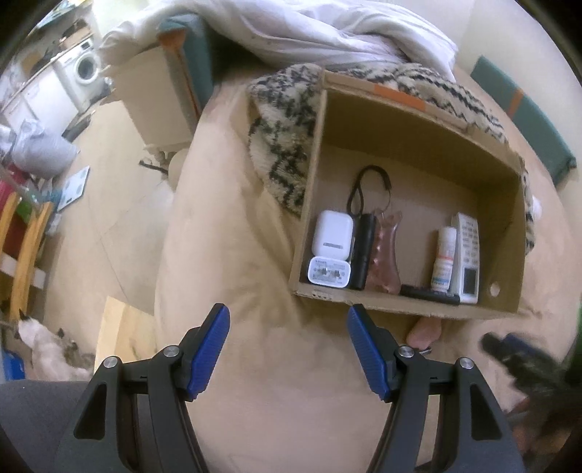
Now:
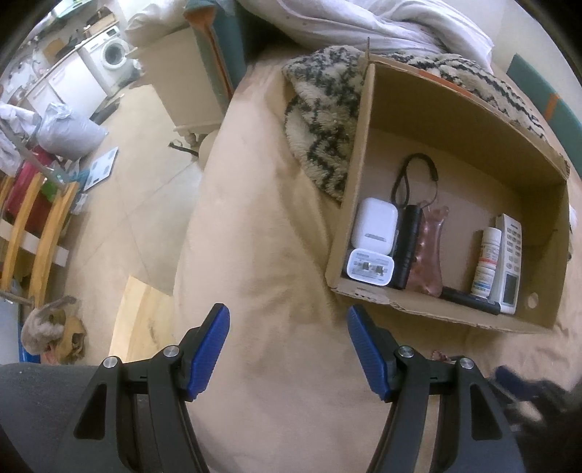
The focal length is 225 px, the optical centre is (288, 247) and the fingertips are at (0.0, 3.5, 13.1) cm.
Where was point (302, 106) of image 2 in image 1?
[264, 128]
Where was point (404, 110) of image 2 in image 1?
[356, 128]
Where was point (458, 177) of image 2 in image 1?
[412, 182]
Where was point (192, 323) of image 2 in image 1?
[176, 334]
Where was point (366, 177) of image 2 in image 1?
[321, 191]
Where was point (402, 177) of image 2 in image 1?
[357, 189]
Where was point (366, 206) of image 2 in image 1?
[323, 218]
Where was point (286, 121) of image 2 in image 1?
[249, 142]
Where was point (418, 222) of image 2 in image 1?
[372, 228]
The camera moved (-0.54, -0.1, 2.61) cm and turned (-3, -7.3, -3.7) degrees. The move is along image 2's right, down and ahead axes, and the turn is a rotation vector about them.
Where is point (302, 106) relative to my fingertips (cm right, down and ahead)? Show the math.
Match in image 1: (264, 128)
Lens distortion: too large to triangulate
Estimated depth ≈ 24.8 cm
Right of the camera ≈ 1.7 cm
Down from the camera ≈ -18.1 cm
Offset = (right, down, depth) - fingertips = (1.7, -18.1, 24.8) - (0.0, 3.5, 13.1) = (1.7, -21.6, 11.7) cm
Between the fingers? no
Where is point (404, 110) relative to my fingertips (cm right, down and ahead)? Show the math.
Match in image 1: (356, 128)
Lens distortion: too large to triangulate
Estimated depth ≈ 17.0 cm
Right of the camera ≈ 11.5 cm
Down from the camera ≈ -13.6 cm
Offset = (right, down, depth) - fingertips = (11.5, -13.6, 17.0) - (0.0, 3.5, 13.1) = (11.5, -17.1, 3.9) cm
Between the fingers? no
